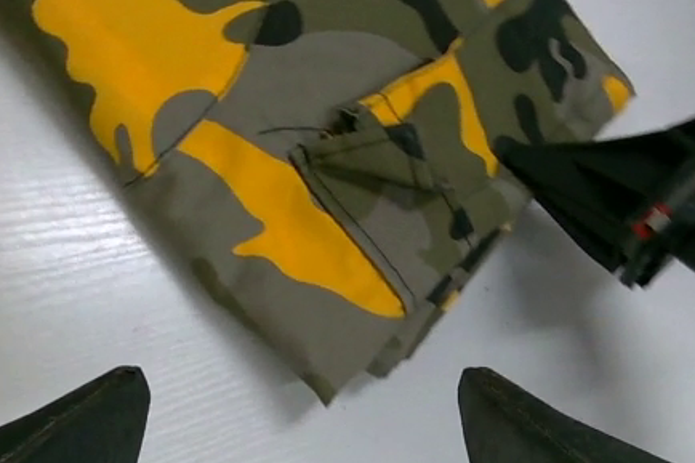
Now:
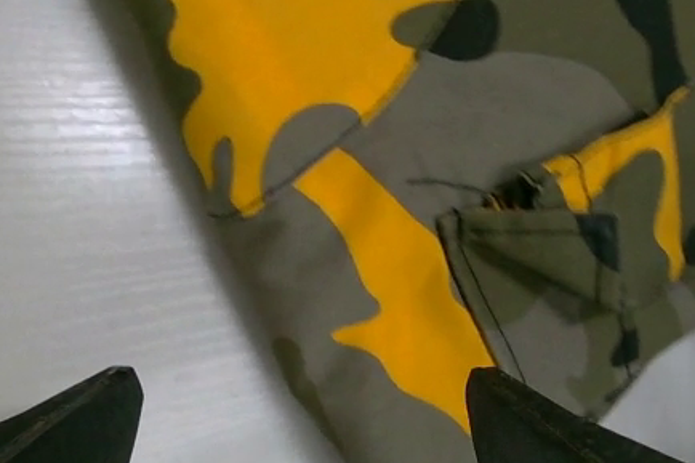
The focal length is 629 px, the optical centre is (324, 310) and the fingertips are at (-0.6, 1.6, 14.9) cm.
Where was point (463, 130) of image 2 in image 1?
[292, 91]
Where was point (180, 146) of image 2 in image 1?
[90, 137]
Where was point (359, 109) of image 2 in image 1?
[214, 90]
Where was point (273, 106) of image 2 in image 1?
[149, 98]
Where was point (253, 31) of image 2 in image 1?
[128, 52]
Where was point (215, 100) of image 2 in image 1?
[107, 100]
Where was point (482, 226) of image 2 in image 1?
[322, 152]
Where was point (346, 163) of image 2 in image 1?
[213, 128]
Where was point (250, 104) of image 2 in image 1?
[132, 99]
